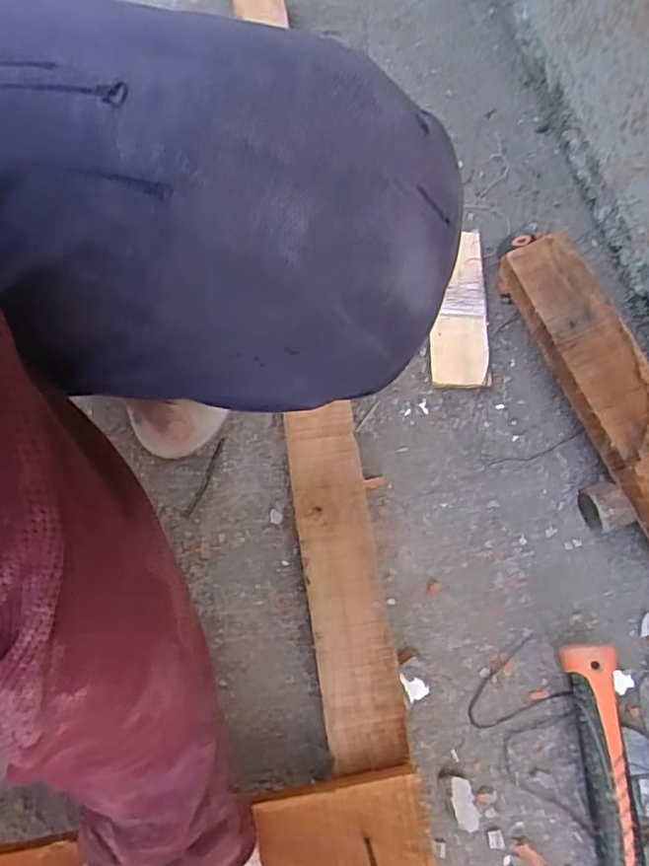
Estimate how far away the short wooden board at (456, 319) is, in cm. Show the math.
Endpoints: (462, 233), (462, 388)
Physical size: about 14.6 cm
Size in the image = 388 - 233 = 155 px
Focal length: about 640 px
Distance from the camera = focal length * physical size / size in the image = 640 * 14.6 / 155 = 60.3 cm
